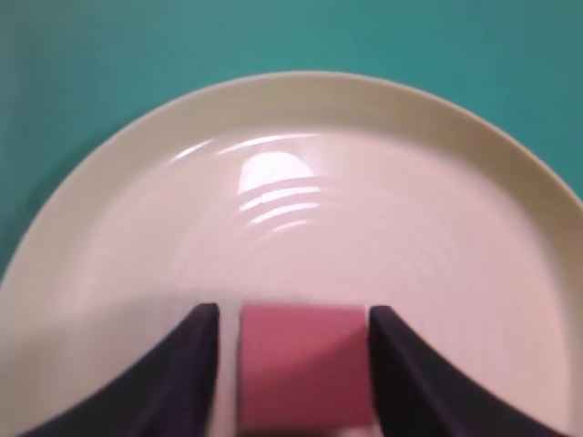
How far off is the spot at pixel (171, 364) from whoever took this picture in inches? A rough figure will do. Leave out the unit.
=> 3
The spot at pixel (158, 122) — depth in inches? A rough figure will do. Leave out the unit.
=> 6
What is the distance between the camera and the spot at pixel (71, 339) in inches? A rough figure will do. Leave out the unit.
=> 5
